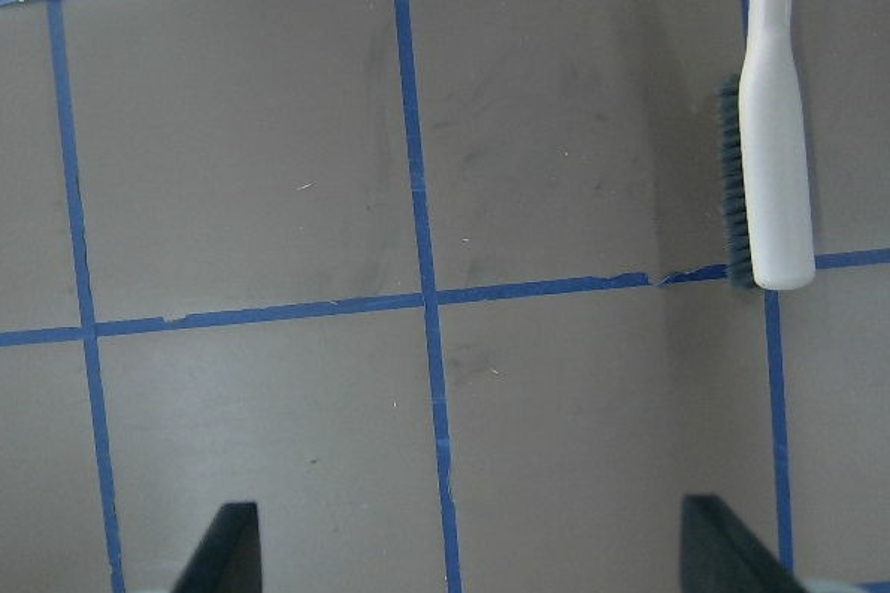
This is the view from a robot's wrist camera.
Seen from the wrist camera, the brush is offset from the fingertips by 7.7 inches right.
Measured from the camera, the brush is 16.5 inches away.
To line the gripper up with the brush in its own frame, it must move 4.8 inches up.
